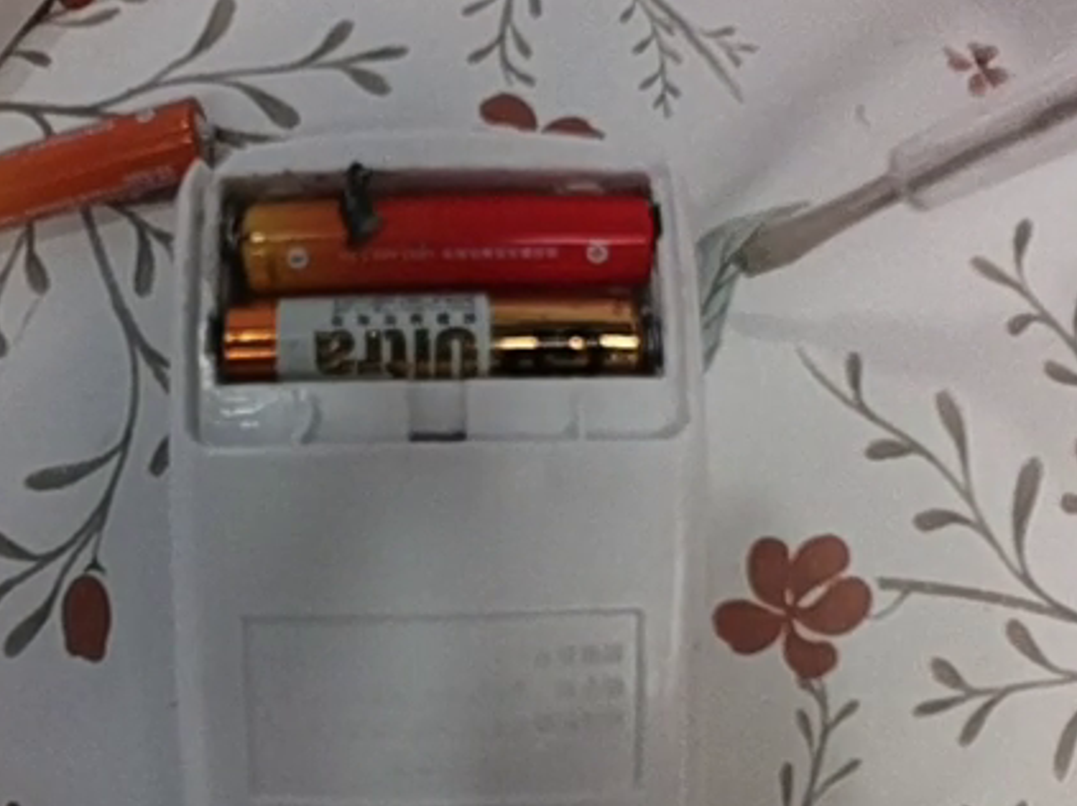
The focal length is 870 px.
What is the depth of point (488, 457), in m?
0.08
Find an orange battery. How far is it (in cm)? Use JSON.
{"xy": [123, 156], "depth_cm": 9.5}
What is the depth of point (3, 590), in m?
0.10
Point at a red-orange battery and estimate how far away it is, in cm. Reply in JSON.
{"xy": [440, 241], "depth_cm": 8.6}
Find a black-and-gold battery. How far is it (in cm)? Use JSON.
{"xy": [348, 335], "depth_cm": 8.5}
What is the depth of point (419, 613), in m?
0.08
